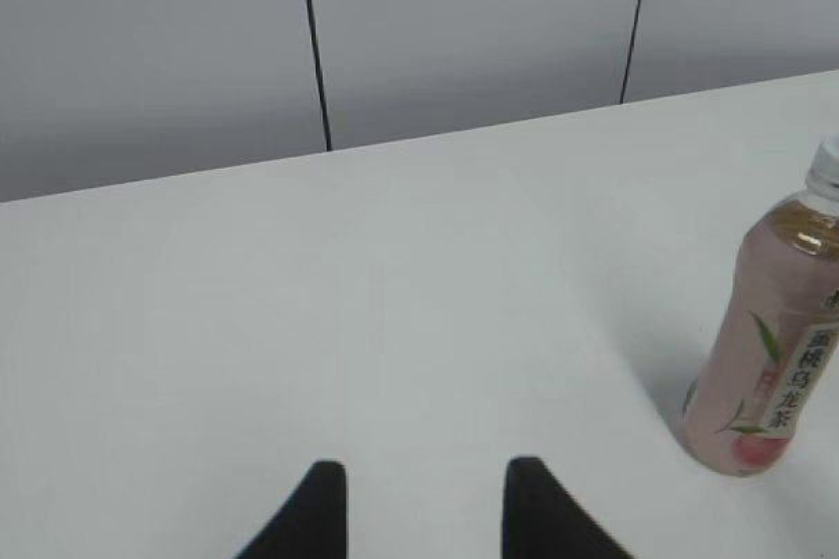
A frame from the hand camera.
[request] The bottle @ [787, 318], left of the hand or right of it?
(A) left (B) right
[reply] B
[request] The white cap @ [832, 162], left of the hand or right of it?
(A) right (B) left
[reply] A
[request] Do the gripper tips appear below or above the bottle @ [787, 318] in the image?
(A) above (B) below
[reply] B
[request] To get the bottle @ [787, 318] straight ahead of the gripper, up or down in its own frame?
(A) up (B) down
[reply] B
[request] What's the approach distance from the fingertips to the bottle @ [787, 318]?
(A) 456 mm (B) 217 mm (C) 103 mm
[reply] B
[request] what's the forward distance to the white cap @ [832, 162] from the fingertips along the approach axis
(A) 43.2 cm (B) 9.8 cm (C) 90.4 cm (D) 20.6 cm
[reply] D
